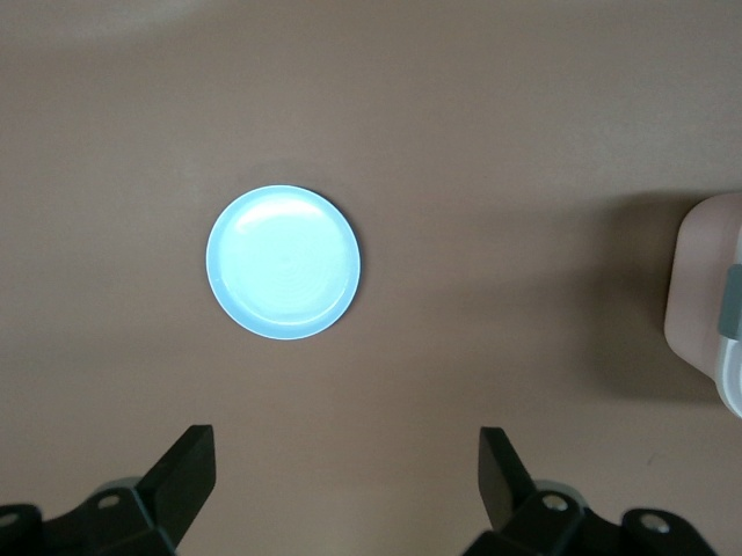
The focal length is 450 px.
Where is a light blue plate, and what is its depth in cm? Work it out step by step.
Location: (282, 249)
Edges: (206, 262), (359, 262)
Size in the image = 359 - 206 = 153 px
Physical size ≈ 18.5 cm
Distance = focal length * physical size / size in the image = 450 * 18.5 / 153 = 54.4 cm
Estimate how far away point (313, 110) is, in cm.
51.9
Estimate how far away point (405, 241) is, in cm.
54.0
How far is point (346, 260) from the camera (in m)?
0.54
